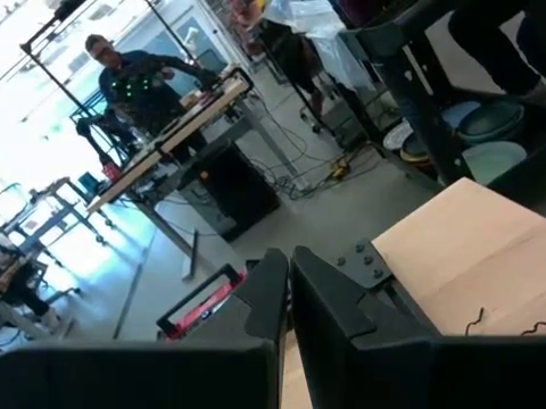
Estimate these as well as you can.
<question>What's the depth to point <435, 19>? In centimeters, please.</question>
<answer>76.0</answer>
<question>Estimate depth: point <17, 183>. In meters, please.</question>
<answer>4.192</answer>
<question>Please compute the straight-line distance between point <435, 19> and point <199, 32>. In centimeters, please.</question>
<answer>341.5</answer>
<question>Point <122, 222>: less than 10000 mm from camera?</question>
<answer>Yes.</answer>
